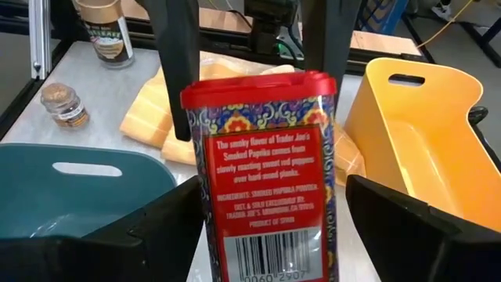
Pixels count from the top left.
Tapping the spice jar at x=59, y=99 on its left edge sends it which way, toward the centre or away from the centre of the image?
Answer: toward the centre
Which way should the spice jar be pushed to move it toward the middle of the photo, right or left?
Answer: right
